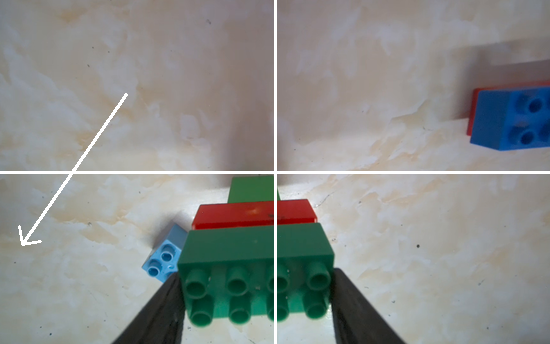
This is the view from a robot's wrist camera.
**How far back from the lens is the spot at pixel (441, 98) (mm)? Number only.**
160

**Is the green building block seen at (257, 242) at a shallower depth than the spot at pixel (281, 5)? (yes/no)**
yes

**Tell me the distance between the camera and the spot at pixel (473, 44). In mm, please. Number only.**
151

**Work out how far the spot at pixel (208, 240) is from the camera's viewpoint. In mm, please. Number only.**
90

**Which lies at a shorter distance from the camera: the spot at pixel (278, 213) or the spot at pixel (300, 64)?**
spot at pixel (278, 213)

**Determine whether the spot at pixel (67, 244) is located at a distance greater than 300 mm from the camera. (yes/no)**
no

